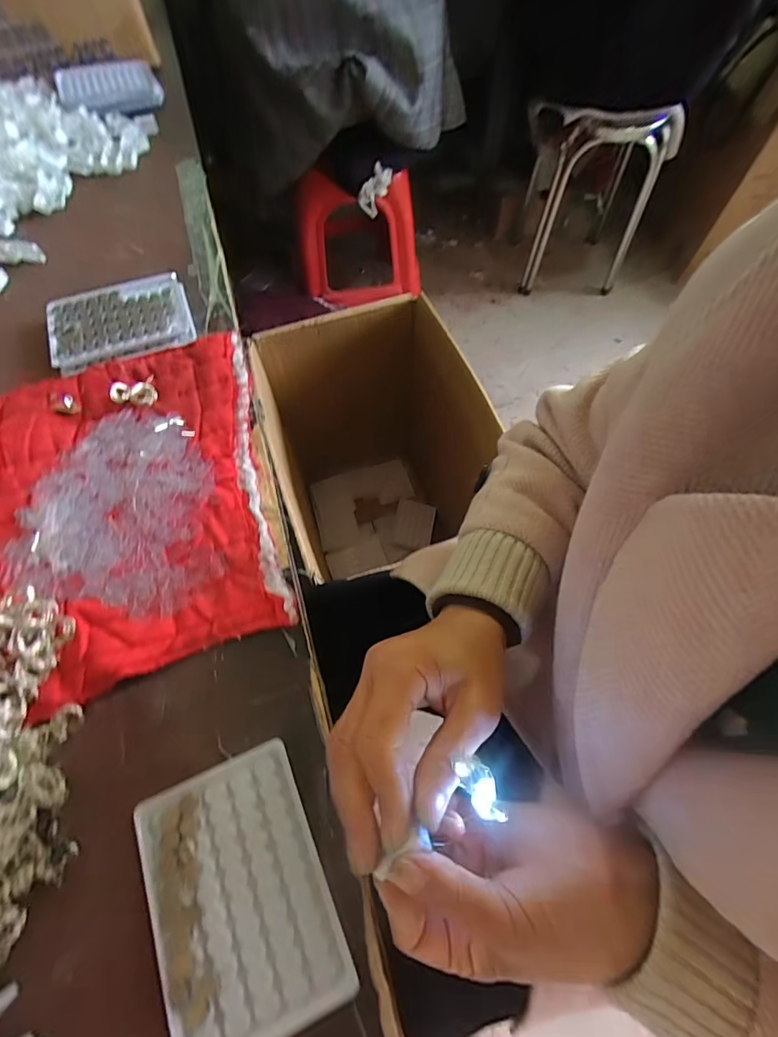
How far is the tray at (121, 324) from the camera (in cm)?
46.2
